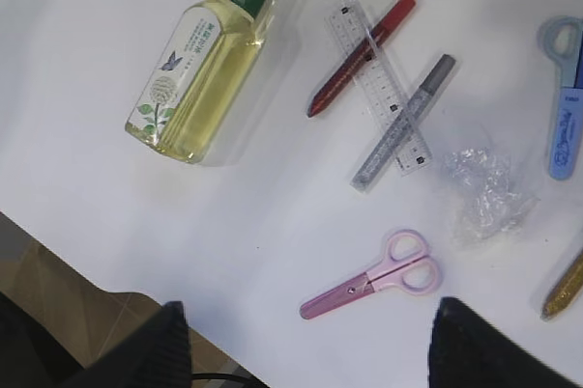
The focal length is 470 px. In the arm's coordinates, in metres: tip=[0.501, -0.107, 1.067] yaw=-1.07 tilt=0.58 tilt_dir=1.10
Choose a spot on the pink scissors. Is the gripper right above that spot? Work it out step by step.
Pink scissors: pixel (390, 274)
Where the gripper would land: (420, 256)
Offset right in the picture ~ -0.024 m
Offset up in the picture ~ -0.015 m
Picture right, in the arm's axes = (cos(yaw), sin(yaw)) = (cos(-1.07), sin(-1.07)) = (0.480, -0.877)
Picture up, in the arm's axes = (-sin(yaw), cos(yaw)) = (0.877, 0.480)
Move = offset right * picture right + offset up * picture up = -0.024 * (0.480, -0.877) + (-0.015) * (0.877, 0.480) = (-0.025, 0.014) m
Goal = tip + move = (0.501, -0.107) + (-0.025, 0.014) = (0.476, -0.093) m
Length of the move = sqrt((-0.025)**2 + 0.014**2) = 0.029 m
Lined up (within 0.02 m)? 0.029 >= 0.02, so no
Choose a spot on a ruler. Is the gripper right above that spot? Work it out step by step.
Ruler: pixel (349, 23)
Where the gripper would land: (420, 256)
Offset right in the picture ~ -0.060 m
Offset up in the picture ~ 0.204 m
Picture right, in the arm's axes = (cos(yaw), sin(yaw)) = (cos(-1.07), sin(-1.07)) = (0.480, -0.877)
Picture up, in the arm's axes = (-sin(yaw), cos(yaw)) = (0.877, 0.480)
Move = offset right * picture right + offset up * picture up = -0.060 * (0.480, -0.877) + 0.204 * (0.877, 0.480) = (0.150, 0.151) m
Goal = tip + move = (0.501, -0.107) + (0.150, 0.151) = (0.651, 0.044) m
Length of the move = sqrt(0.150**2 + 0.151**2) = 0.213 m
Lined up (within 0.02 m)? 0.213 >= 0.02, so no
